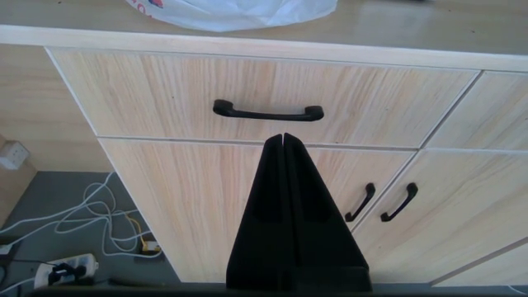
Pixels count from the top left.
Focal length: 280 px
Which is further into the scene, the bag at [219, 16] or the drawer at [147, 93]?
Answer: The drawer
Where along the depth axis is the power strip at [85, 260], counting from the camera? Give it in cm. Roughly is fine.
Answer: Around 98 centimetres
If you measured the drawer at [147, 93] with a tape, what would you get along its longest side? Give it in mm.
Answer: Around 381 millimetres
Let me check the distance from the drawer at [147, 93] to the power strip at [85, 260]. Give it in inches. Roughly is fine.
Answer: Around 39 inches
